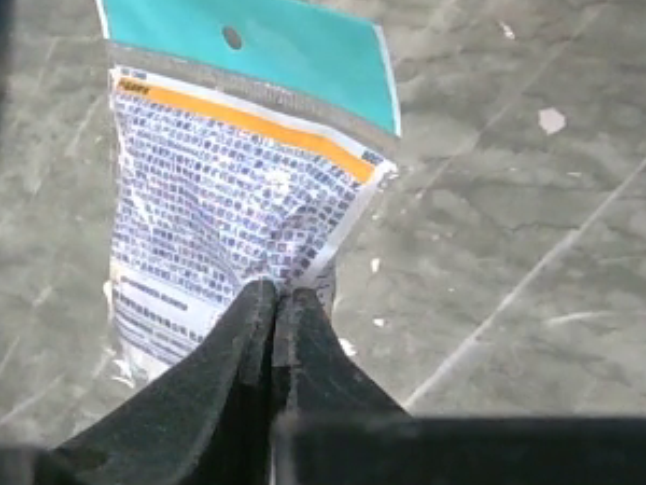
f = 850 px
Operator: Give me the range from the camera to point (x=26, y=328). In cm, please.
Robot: 31.9 centimetres.
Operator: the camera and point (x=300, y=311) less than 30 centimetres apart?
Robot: Yes.
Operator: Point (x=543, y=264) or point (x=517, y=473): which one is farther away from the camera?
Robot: Point (x=543, y=264).
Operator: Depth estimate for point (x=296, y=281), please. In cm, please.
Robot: 14.9 centimetres.
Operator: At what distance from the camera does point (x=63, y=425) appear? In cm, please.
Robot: 31.3 centimetres.
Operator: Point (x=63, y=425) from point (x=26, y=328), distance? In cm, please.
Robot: 3.9 centimetres.
